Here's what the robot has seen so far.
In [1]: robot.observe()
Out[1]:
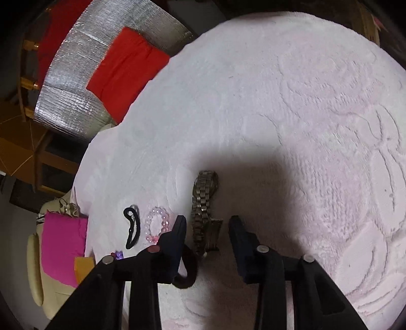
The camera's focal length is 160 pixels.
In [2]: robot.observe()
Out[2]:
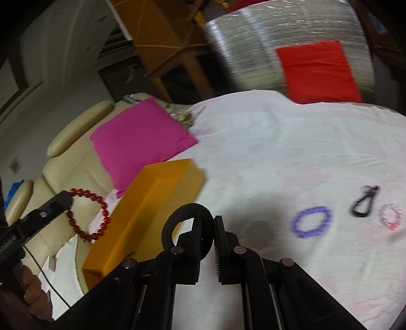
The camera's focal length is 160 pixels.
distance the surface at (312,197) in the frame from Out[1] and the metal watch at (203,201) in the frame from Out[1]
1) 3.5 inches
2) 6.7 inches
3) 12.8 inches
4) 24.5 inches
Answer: 1
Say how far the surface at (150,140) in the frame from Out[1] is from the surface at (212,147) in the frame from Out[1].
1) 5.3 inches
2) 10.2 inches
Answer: 1
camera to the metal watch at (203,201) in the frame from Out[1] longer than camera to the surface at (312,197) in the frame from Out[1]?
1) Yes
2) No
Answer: 1
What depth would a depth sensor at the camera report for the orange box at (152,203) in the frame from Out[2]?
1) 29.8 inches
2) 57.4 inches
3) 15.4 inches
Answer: 3
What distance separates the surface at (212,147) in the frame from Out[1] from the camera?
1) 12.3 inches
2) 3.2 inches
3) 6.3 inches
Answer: 3
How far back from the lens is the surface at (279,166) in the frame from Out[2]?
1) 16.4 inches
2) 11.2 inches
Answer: 2
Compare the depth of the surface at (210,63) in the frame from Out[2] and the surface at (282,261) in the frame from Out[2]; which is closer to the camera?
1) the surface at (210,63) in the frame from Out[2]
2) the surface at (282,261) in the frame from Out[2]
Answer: 2
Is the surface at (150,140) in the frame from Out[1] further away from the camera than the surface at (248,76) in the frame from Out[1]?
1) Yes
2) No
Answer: 1
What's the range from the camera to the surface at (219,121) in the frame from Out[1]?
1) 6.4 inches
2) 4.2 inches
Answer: 1
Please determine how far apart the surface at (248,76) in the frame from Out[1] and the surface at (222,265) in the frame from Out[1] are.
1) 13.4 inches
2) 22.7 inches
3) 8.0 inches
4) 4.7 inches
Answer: 3
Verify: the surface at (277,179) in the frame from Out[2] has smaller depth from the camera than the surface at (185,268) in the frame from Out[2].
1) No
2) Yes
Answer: 1
